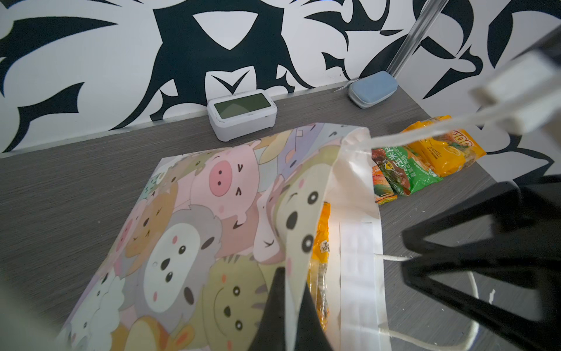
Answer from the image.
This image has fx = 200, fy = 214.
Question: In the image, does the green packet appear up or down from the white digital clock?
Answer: down

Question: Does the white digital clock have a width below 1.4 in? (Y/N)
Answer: N

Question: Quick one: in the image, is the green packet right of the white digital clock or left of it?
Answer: right

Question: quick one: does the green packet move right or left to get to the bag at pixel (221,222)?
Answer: left

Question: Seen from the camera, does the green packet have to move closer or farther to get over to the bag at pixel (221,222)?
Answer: closer

